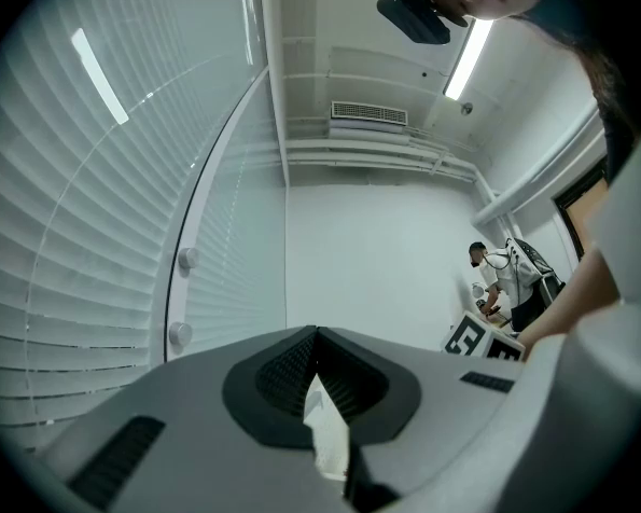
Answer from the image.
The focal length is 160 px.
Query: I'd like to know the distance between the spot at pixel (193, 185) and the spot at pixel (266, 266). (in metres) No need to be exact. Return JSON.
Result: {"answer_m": 0.6}
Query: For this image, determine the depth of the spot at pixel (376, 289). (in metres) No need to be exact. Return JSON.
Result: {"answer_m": 1.5}
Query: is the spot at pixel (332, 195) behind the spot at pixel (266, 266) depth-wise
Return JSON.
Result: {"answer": true}
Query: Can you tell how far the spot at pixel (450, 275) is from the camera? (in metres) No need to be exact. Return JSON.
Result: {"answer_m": 1.7}
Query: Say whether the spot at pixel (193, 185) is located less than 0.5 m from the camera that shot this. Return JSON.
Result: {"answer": true}
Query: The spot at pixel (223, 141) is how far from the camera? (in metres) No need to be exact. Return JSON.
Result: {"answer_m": 0.3}
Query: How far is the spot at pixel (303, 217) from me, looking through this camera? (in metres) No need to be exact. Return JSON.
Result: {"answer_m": 1.8}
